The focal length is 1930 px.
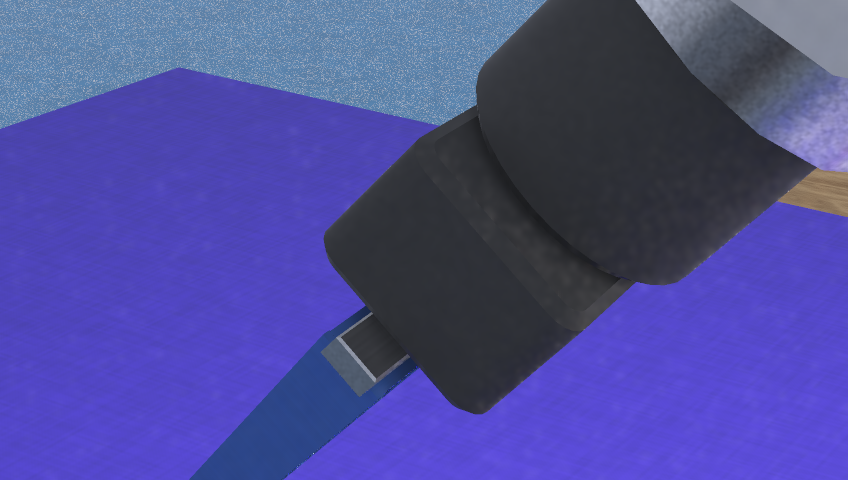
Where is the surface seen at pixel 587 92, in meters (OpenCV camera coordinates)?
(0.030, -0.027, 0.354)

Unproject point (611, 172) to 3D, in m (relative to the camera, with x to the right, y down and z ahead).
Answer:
(0.035, -0.012, 0.356)

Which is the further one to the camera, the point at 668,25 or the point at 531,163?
the point at 531,163

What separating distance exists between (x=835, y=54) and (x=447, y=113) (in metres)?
4.076

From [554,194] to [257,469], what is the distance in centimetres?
9.0

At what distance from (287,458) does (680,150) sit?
0.106 meters

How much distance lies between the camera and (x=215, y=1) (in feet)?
17.249

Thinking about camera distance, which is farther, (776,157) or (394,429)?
(394,429)

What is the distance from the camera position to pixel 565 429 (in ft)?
3.544

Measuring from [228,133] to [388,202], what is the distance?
1200 mm

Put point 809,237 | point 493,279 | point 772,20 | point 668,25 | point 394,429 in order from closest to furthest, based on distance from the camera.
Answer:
1. point 772,20
2. point 668,25
3. point 493,279
4. point 394,429
5. point 809,237

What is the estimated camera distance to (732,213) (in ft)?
1.192

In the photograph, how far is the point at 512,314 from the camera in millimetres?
360

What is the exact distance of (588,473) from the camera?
3.387 ft

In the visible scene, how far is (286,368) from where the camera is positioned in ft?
3.752

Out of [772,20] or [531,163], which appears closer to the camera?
[772,20]

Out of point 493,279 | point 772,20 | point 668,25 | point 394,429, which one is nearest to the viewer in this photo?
point 772,20

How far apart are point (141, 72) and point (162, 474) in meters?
3.667

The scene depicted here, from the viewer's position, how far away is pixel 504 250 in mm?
358

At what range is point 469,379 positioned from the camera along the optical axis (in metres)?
0.369

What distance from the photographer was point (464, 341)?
367 mm

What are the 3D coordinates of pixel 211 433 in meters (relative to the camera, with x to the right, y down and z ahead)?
(-0.117, 0.107, 1.062)

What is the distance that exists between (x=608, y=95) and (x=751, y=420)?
772 millimetres
